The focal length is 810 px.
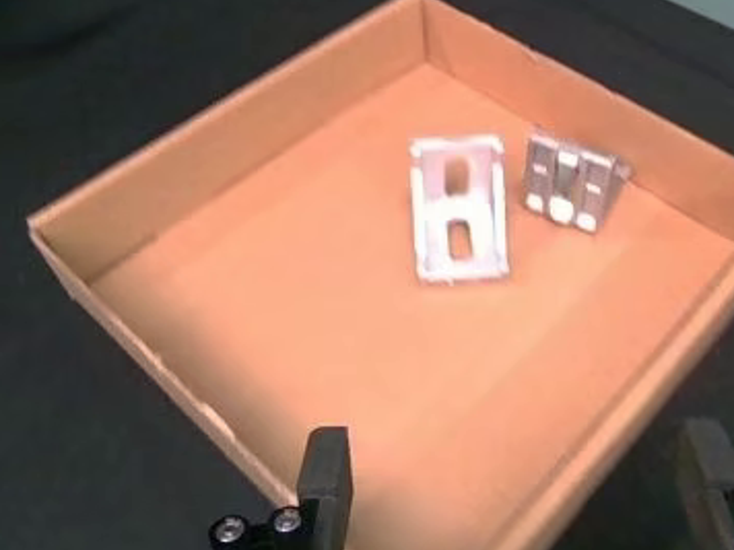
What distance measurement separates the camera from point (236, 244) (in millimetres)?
338

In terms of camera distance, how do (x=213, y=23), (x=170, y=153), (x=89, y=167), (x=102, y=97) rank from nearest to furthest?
(x=170, y=153)
(x=89, y=167)
(x=102, y=97)
(x=213, y=23)

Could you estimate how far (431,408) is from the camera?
0.944 feet

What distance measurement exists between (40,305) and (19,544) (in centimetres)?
9.3

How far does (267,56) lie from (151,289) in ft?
0.49

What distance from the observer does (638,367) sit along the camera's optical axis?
0.29 m

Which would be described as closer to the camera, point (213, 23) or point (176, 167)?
point (176, 167)

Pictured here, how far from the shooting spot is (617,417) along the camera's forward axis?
0.24 metres

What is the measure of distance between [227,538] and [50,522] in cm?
16.0

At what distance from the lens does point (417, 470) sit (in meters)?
0.28

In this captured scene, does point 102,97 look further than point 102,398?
Yes

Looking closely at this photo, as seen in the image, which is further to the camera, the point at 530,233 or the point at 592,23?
the point at 592,23

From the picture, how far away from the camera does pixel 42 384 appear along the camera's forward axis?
30.9 cm

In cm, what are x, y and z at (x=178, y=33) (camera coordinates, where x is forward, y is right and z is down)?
(43.3, -10.0, -12.9)

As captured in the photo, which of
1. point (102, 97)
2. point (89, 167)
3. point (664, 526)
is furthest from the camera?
point (102, 97)

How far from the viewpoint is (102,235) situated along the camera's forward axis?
0.32 metres

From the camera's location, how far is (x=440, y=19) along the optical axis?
0.38 meters

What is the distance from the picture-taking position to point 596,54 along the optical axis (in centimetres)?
40.0

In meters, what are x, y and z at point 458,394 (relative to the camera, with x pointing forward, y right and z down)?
(0.290, 0.033, 0.042)

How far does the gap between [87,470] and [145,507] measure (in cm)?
2.6

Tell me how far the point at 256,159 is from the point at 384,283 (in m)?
0.09

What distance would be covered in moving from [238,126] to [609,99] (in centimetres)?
15.6

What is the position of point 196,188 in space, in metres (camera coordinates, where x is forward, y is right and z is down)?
(0.345, -0.070, -0.037)
